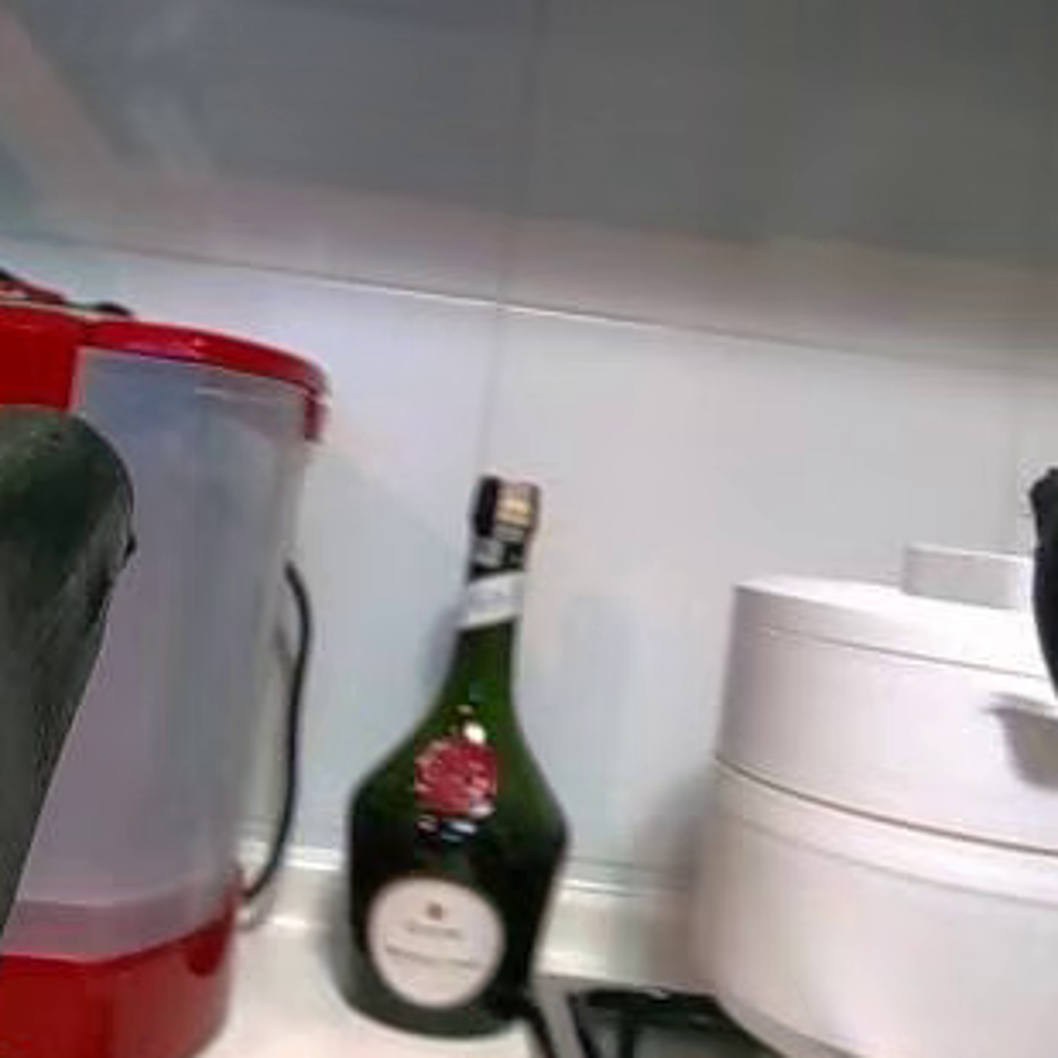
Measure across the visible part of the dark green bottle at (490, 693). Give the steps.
Real size ≈ 22.0 cm
Endpoints: (407, 1028), (537, 510)
Apparent size = √((537 − 407)² + (1028 − 510)²) = 534 px
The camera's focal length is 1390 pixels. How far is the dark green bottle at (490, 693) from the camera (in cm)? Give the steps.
Distance = focal length × real size / apparent size = 1390 × 22.0 / 534 = 57.3 cm
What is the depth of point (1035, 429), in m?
0.730
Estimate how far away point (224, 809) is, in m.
0.533
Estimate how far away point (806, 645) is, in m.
0.502
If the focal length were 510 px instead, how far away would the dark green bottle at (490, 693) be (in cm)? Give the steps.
Distance = focal length × real size / apparent size = 510 × 22.0 / 534 = 21.0 cm
